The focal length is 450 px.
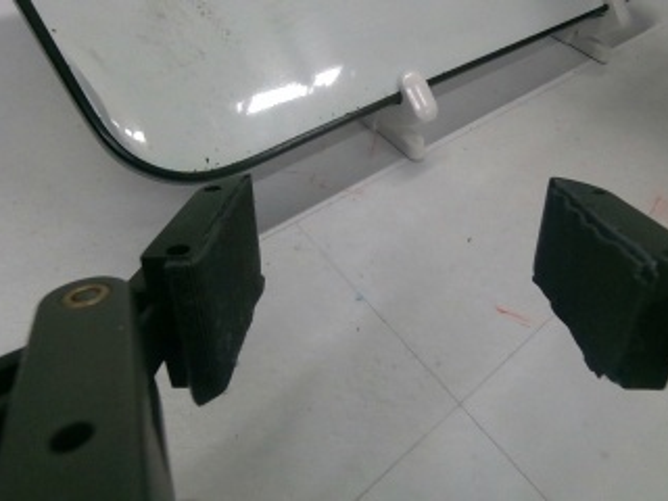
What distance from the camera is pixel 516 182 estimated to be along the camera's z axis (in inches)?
8.10

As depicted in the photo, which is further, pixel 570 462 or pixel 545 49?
pixel 545 49

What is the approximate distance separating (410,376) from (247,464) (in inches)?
2.19

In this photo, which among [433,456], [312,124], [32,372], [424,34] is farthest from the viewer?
[424,34]

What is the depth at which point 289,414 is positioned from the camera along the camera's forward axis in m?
0.138

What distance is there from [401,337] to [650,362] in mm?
87

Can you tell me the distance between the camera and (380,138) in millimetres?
217

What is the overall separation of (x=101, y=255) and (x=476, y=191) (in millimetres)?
154

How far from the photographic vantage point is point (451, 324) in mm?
159

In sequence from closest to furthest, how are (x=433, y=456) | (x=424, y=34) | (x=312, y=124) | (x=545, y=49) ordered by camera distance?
(x=433, y=456)
(x=312, y=124)
(x=424, y=34)
(x=545, y=49)

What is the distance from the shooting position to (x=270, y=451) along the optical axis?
0.430 feet

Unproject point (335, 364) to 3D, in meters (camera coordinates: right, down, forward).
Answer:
(0.001, 0.037, 0.148)

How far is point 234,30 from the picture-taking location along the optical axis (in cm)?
15.8

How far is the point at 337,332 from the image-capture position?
15.5cm

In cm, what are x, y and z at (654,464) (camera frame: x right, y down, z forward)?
(10.1, 6.7, 13.4)

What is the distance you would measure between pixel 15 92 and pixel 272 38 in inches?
5.41

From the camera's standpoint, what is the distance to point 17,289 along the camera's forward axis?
6.27 inches

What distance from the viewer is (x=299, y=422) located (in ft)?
0.448

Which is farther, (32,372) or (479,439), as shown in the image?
(479,439)

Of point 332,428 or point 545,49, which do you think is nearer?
point 332,428

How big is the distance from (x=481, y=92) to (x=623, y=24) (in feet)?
0.335

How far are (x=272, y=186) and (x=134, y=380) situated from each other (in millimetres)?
139

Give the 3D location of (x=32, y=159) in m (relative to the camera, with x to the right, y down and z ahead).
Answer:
(-0.124, -0.038, 0.196)
